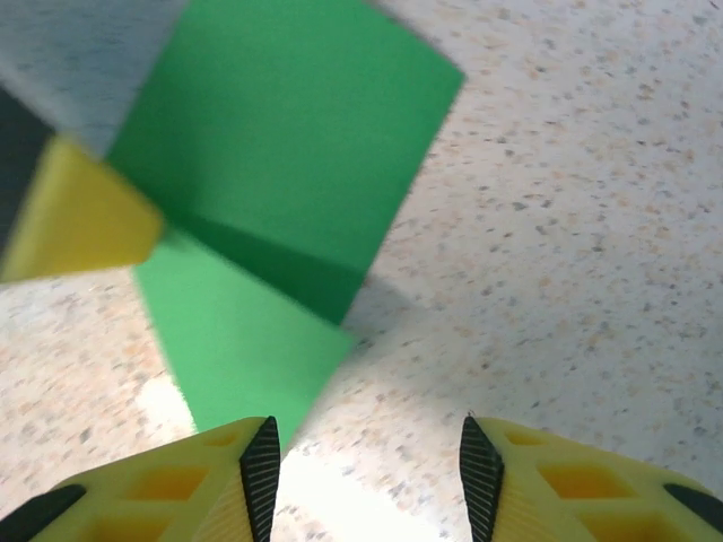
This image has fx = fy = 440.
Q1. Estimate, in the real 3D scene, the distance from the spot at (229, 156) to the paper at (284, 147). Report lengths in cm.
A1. I get 2.2 centimetres.

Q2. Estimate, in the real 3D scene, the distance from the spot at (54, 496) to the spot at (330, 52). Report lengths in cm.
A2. I get 17.1 centimetres.

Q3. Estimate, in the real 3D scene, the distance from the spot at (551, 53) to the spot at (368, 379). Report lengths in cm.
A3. I get 14.5 centimetres.

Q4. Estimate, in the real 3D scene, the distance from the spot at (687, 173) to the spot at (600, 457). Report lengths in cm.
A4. I get 13.5 centimetres.

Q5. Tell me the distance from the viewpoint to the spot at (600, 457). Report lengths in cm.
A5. 7.1 centimetres or so.

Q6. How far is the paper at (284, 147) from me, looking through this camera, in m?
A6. Around 0.176 metres.

